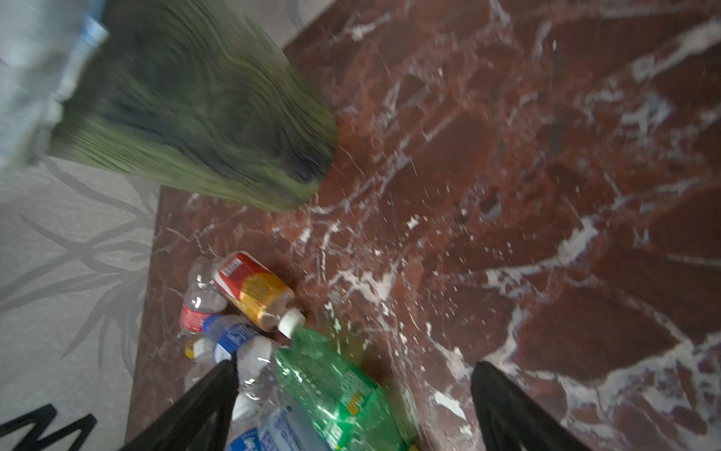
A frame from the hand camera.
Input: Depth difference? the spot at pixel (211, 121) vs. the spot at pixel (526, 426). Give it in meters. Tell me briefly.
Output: Around 0.162 m deeper.
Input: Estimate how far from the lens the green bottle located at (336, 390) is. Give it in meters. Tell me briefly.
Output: Roughly 0.226 m from the viewpoint.
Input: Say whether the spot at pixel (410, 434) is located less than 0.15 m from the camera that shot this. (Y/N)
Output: N
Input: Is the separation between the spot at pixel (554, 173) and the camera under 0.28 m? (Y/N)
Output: Y
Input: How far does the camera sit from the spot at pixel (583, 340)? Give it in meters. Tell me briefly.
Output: Looks like 0.181 m.
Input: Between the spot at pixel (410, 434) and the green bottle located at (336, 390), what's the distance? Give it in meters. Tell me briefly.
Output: Estimated: 0.080 m.
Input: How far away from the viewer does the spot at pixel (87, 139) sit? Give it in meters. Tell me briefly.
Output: 0.191 m, roughly.
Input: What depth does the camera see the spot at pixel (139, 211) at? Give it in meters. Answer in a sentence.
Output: It's roughly 0.727 m from the lens.
